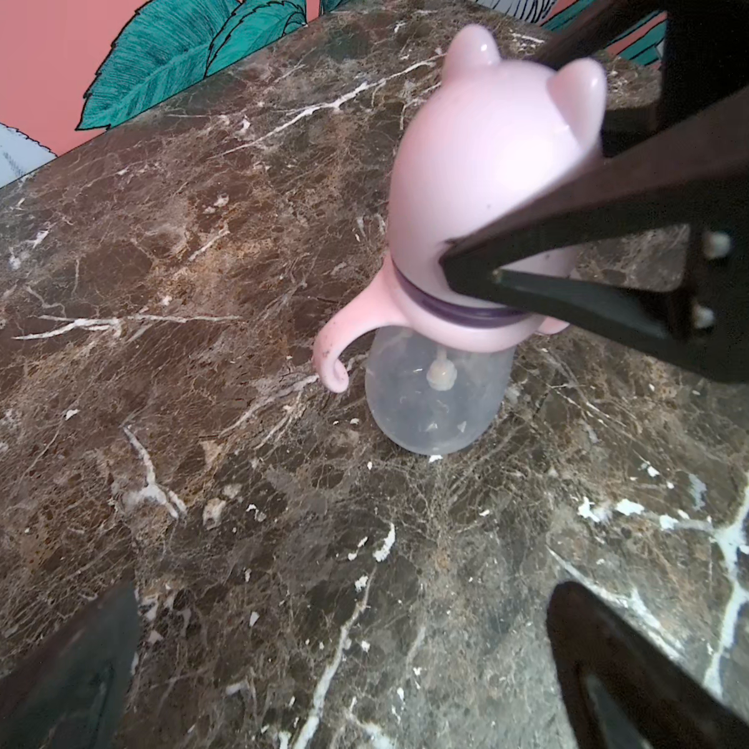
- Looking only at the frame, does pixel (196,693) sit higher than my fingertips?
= no
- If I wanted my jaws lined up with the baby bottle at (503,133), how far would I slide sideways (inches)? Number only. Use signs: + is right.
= 1.7
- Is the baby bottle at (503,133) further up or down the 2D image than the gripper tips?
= up
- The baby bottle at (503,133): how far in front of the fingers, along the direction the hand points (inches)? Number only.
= 2.4
